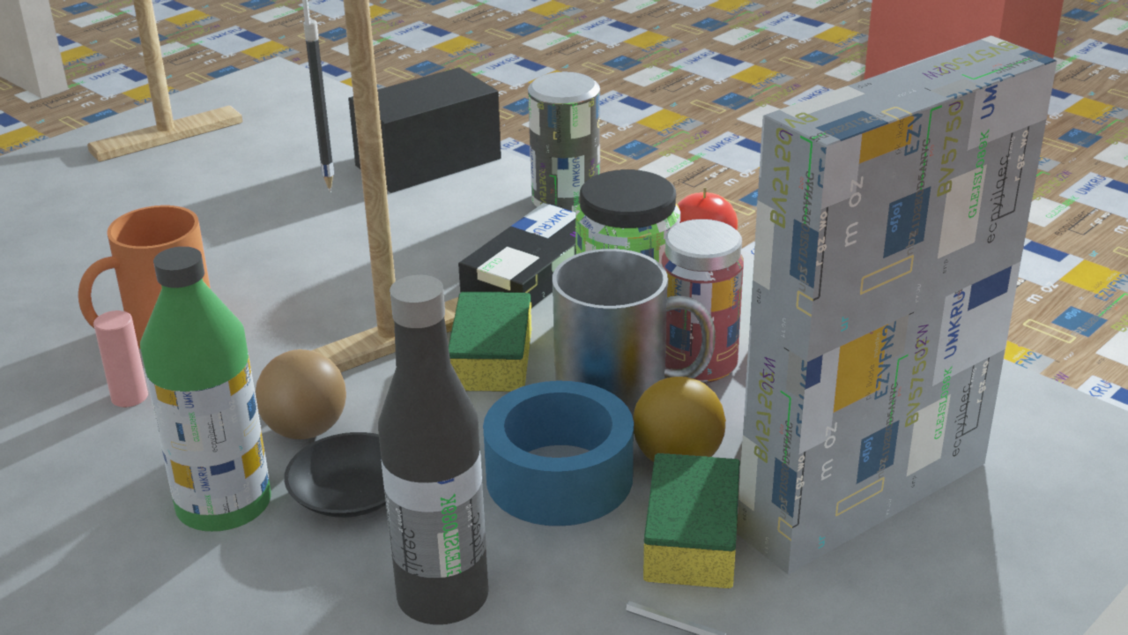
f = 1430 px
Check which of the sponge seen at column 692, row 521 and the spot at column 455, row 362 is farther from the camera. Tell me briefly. Looks like the spot at column 455, row 362.
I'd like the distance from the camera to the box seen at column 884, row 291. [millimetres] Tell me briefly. Maybe 861mm.
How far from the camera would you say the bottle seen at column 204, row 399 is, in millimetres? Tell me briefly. Approximately 925mm.
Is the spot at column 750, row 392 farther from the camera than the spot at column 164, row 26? no
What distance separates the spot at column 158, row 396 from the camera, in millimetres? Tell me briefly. Close to 931mm.
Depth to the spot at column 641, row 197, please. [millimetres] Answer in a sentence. That's 1132mm.
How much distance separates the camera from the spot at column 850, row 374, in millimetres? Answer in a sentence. The depth is 878mm.
